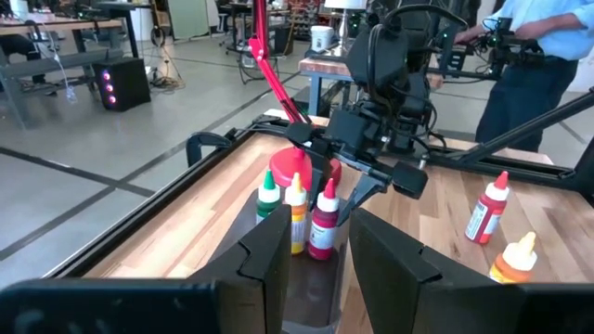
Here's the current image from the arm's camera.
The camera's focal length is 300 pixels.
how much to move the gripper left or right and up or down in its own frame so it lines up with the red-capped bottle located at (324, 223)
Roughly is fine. It's 2 cm to the right and 14 cm down in the gripper's frame.
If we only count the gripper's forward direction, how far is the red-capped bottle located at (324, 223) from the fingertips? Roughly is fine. Around 24 cm to go.
